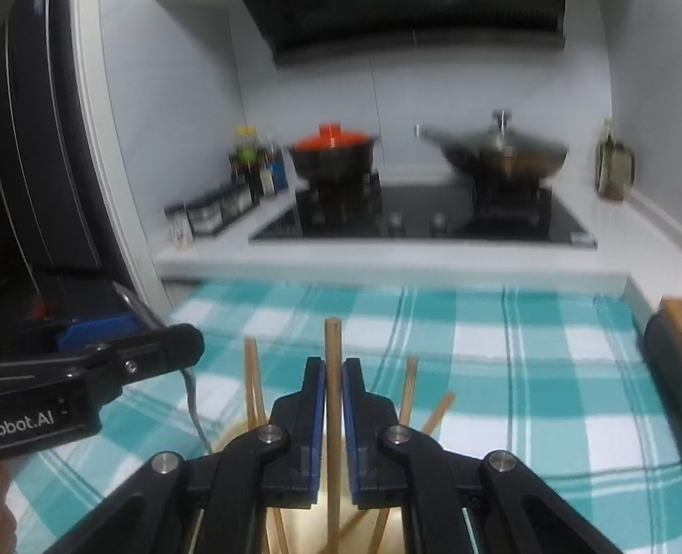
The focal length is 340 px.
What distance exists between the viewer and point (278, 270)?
650mm

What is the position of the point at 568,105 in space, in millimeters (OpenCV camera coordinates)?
(693, -517, 761)

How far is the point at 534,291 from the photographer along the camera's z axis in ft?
1.657

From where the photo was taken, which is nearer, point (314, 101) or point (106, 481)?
point (106, 481)

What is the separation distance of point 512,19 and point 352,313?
0.867 metres

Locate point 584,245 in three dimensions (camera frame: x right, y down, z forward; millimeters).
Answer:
(465, -59, 524)

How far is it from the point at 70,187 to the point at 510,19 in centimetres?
125.9

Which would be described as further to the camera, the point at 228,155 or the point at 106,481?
the point at 228,155

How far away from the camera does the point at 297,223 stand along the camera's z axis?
80.4 cm

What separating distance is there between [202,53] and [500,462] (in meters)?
1.169

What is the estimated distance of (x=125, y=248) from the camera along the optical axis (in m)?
0.687

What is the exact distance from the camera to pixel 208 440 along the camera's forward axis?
1.168 ft

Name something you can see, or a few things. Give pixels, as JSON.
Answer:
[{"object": "single wooden chopstick", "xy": [332, 348]}]

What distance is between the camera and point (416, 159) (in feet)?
3.352

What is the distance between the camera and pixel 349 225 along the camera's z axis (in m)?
0.743

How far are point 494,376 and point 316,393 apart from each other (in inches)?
14.00

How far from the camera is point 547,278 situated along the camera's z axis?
48.9 centimetres

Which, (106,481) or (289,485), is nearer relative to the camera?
(289,485)
